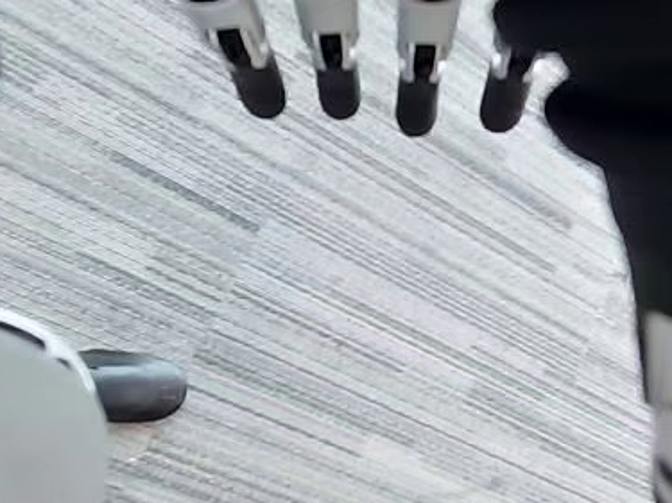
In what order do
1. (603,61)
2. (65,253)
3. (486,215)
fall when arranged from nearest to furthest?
(603,61)
(65,253)
(486,215)

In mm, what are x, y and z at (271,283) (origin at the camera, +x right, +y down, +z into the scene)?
(-70, 36, 607)

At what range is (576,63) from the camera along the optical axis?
0.063 meters

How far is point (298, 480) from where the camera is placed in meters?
0.591

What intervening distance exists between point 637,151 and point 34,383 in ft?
0.777

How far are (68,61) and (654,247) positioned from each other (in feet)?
2.095

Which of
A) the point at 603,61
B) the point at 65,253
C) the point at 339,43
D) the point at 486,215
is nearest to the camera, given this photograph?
the point at 603,61

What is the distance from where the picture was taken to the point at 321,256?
0.625 metres

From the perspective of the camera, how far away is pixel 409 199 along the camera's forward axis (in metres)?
0.660

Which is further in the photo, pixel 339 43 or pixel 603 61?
pixel 339 43

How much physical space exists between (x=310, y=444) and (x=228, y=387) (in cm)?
11.0

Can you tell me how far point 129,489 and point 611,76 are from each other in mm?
604

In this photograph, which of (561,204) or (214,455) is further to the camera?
(561,204)

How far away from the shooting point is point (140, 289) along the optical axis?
0.580 meters

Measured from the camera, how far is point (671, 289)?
97 mm

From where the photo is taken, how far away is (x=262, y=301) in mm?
603

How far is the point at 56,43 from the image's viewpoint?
1.938ft

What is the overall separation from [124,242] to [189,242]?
6.2 cm

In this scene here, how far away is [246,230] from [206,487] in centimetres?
27.2

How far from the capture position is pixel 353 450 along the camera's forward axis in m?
0.607

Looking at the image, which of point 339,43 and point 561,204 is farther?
point 561,204

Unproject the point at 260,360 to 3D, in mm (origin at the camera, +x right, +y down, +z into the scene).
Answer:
(-80, 119, 596)

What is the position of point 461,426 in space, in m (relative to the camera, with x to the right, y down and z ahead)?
(0.152, 0.213, 0.641)
